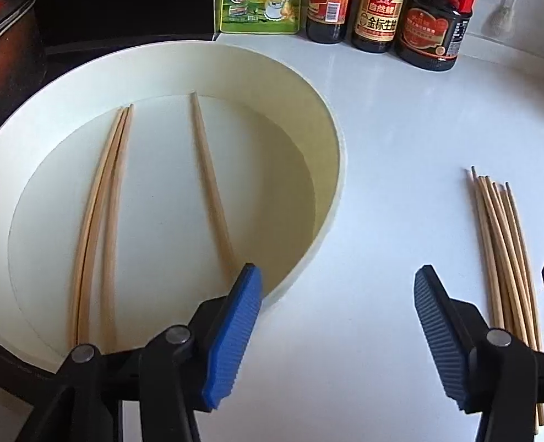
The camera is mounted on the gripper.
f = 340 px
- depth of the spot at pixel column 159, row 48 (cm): 27.9
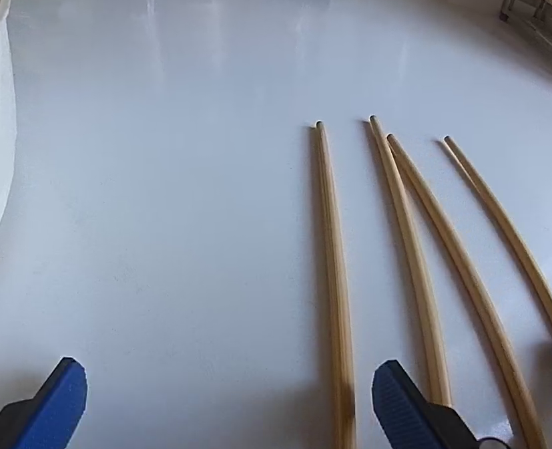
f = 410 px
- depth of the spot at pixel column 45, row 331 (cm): 12.2
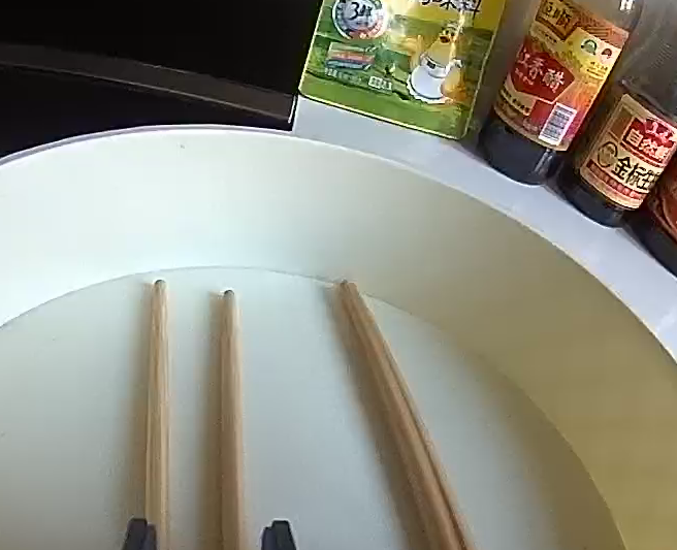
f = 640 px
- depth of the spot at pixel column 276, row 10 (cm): 36.5
